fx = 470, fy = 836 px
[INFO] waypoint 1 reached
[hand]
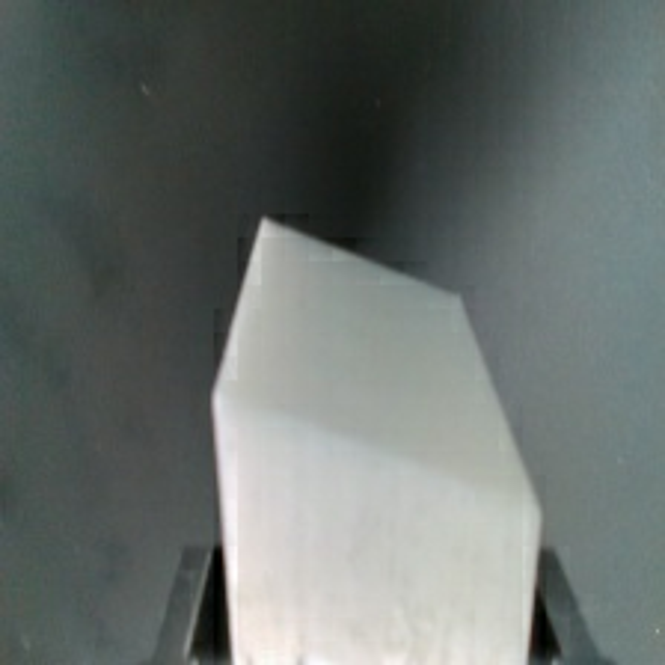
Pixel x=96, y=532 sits 150 millimeters from the camera.
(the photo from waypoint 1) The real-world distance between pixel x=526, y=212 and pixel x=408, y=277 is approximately 32 millimeters.
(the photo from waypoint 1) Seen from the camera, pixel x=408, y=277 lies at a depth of 125 millimeters.
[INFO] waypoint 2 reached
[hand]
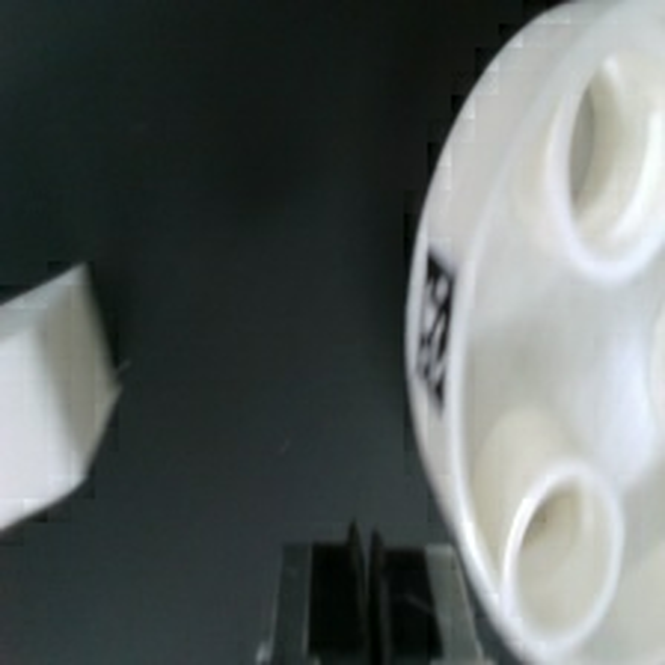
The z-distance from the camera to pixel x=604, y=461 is 155 millimeters.
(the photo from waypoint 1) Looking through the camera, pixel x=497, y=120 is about 118 millimeters away.
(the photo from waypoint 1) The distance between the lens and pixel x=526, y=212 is 124 millimeters.
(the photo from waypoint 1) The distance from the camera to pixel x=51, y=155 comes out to 123 millimeters.
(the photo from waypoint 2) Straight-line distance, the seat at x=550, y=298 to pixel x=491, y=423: 28 millimeters.
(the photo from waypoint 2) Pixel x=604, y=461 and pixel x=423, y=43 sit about 98 millimeters from each other.
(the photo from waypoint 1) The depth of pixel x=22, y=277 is 131 millimeters.
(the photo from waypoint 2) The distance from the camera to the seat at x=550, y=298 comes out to 143 millimeters.
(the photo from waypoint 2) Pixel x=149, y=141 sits 123 millimeters from the camera.
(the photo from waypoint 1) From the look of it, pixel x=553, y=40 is 114 millimeters from the camera.
